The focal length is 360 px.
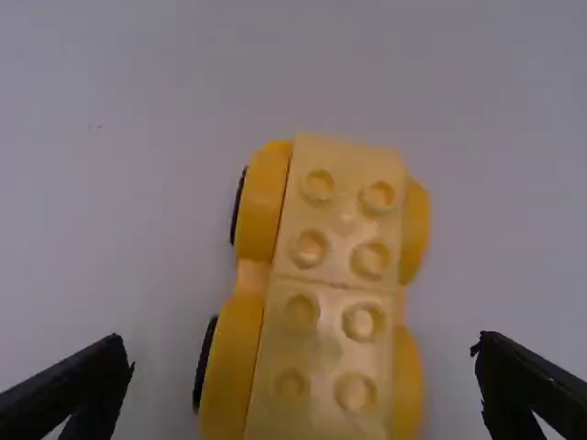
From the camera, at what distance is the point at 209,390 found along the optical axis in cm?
8.5

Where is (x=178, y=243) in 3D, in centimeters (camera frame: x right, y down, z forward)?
(-4.4, 0.7, 12.7)

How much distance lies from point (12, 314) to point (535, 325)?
0.602ft

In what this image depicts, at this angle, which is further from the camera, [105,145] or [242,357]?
[105,145]

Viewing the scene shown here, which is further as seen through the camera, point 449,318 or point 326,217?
point 449,318

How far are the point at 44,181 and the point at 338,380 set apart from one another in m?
0.121

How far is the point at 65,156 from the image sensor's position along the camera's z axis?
0.130 metres

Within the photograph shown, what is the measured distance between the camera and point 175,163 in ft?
0.443

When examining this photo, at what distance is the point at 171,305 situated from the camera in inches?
4.76

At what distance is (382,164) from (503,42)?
0.428ft

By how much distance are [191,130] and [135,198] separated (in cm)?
3.4

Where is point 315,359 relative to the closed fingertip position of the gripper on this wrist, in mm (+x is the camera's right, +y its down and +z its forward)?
(3, -3, -11)

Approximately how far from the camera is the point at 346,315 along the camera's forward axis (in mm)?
86

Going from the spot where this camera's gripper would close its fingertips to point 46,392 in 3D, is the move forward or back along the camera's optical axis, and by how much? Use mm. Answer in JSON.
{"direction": "back", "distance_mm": 29}

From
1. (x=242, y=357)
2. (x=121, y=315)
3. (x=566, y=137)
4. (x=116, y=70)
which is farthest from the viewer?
(x=566, y=137)

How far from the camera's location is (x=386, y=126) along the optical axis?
152 mm

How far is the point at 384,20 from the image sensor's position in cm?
16.9

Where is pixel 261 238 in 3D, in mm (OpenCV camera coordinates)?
(-11, 4, 96)

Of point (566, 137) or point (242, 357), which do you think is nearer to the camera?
point (242, 357)

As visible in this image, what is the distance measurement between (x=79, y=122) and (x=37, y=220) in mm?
40

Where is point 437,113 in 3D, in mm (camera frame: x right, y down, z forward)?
(60, -49, 158)

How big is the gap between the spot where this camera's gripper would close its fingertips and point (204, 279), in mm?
48

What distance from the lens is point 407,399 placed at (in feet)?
0.277

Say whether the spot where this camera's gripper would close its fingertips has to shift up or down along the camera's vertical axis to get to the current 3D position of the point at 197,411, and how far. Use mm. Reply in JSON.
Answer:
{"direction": "down", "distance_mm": 25}

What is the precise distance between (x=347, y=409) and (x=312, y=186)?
55 mm

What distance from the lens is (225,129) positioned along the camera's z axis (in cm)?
14.2

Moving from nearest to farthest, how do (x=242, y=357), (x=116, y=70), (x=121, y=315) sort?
(x=242, y=357), (x=121, y=315), (x=116, y=70)
